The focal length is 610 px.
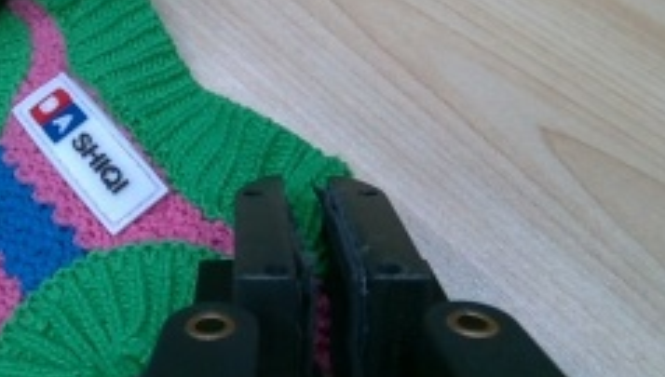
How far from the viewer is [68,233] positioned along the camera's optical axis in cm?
10.6

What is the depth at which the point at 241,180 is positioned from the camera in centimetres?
10.3

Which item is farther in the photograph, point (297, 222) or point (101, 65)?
point (101, 65)

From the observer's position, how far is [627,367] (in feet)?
0.38

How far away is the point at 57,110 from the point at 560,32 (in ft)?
0.38

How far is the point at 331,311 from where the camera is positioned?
8.8 centimetres

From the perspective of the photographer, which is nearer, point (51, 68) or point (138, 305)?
point (138, 305)

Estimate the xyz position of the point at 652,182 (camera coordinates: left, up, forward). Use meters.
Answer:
(-0.065, 0.001, 0.133)

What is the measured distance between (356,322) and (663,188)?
87 mm

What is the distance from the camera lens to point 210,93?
131 mm

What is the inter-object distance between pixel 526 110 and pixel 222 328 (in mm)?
96

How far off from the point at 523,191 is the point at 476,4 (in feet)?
0.17

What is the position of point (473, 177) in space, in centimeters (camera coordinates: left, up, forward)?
(-2.9, 0.2, 13.2)

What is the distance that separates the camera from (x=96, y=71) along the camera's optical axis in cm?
13.1

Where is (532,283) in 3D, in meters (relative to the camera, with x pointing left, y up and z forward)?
(-0.038, -0.018, 0.123)

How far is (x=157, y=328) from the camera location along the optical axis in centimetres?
8.7

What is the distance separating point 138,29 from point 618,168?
0.11m

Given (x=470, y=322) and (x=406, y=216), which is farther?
(x=406, y=216)

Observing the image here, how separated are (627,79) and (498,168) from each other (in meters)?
0.04

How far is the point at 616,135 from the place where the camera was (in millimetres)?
138

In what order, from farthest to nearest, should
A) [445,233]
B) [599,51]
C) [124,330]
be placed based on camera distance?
1. [599,51]
2. [445,233]
3. [124,330]

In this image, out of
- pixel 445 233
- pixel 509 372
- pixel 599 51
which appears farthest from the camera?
pixel 599 51

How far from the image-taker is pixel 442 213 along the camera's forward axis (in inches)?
5.05
